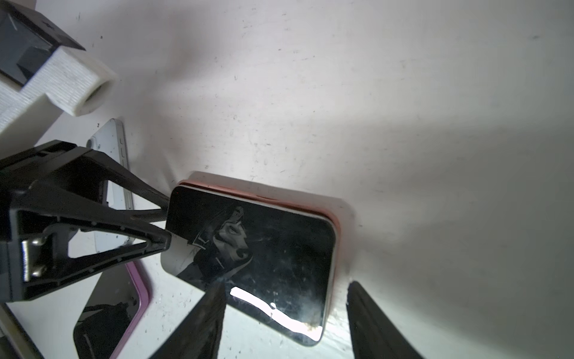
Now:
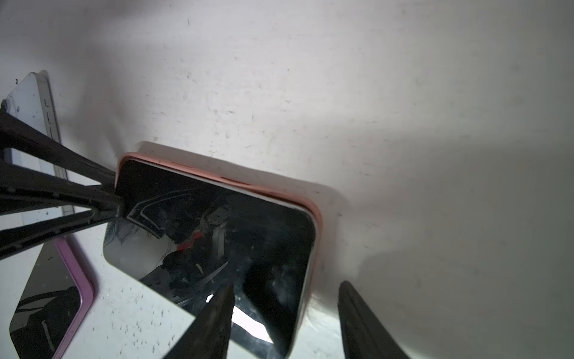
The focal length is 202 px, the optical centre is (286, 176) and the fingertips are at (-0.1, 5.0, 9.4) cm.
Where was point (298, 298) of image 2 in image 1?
[325, 290]
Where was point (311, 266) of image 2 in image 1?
[334, 263]
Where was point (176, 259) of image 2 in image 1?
[222, 265]
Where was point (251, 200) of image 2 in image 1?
[281, 213]
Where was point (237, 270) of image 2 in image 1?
[274, 271]
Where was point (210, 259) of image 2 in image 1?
[251, 263]
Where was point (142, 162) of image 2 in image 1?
[189, 187]
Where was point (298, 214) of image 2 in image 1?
[320, 222]
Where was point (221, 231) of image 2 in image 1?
[258, 240]
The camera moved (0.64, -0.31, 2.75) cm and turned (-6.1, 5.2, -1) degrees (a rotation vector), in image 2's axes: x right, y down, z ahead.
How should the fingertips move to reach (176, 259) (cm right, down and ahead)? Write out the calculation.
Match in image 1: (222, 265)
Lens distortion: small
Corrected for the turn = (222, 265) rotated by (6.1, -5.2, 1) degrees = (203, 242)
Disparity in x = 203 - 176 = 27 px
Pixels from centre = 203 - 286 = -83 px
Depth = (focal length * move right - pixels from centre * move ahead) / disparity = (202 * 0.64 - (-83) * 2.75) / 27 = (129.28 - (-228.25)) / 27 = 357.53 / 27 = 13.2 cm
Right of the camera ~ -7.2 cm
Down from the camera ~ 5.1 cm
Offset = (right, down, depth) - fingertips = (-7.2, 5.1, 13.2) - (-0.1, 5.0, 9.4) = (-7.1, 0.1, 3.8) cm
Between the fingers? no
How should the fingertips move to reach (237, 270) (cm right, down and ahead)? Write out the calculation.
Match in image 1: (274, 271)
Lens distortion: small, but non-square pixels can throw off triangulation
Estimated depth ~ 11.0 cm
Right of the camera ~ -2.6 cm
Down from the camera ~ 4.8 cm
Offset = (right, down, depth) - fingertips = (-2.6, 4.8, 11.0) - (-0.1, 5.0, 9.4) = (-2.5, -0.2, 1.6) cm
Between the fingers? no
